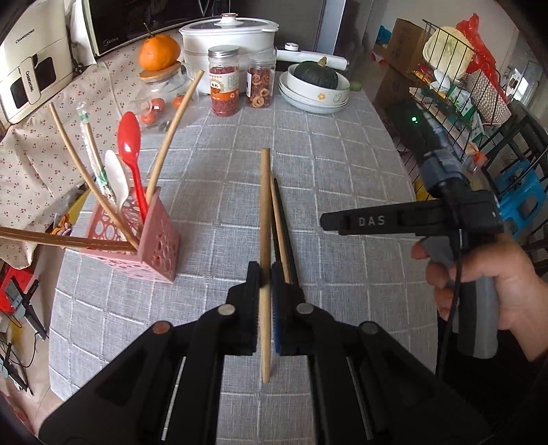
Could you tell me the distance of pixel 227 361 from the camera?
0.195 m

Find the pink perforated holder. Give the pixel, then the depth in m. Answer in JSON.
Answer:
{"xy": [154, 239], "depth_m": 0.180}

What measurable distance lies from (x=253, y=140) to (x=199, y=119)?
0.135 meters

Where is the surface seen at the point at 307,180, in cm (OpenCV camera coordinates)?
(7.0, -5.7, 33.3)

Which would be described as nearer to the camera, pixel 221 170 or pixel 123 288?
pixel 123 288

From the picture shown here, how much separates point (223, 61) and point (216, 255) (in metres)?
0.328

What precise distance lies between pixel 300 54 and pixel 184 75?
29.4cm

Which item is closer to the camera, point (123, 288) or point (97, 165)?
point (97, 165)

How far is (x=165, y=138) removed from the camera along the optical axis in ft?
0.483

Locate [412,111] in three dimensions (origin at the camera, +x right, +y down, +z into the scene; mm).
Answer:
(105, -74, 108)

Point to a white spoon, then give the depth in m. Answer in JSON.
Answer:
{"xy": [114, 174], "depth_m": 0.159}

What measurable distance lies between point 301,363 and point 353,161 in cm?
34.5

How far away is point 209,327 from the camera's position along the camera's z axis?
6.6 cm

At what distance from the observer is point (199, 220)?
280 mm

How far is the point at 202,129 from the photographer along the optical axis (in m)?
0.375

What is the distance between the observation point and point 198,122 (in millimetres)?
386

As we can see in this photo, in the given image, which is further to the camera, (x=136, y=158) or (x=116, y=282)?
(x=116, y=282)

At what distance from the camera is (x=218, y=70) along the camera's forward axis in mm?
310

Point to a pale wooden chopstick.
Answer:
(263, 191)

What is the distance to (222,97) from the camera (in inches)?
14.10

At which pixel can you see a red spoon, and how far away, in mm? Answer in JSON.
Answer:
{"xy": [129, 139], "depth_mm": 133}
